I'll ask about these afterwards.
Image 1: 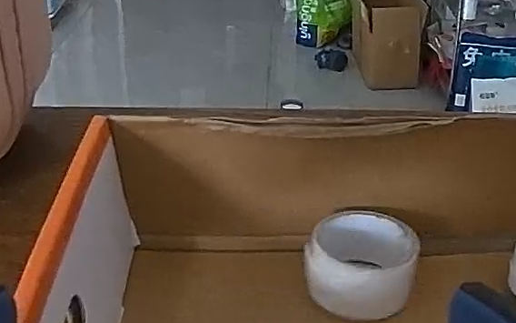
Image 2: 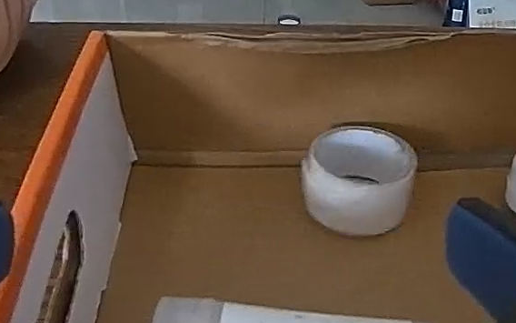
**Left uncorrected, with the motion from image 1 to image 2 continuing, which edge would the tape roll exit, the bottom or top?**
top

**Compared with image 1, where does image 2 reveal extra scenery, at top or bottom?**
bottom

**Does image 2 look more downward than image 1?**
yes

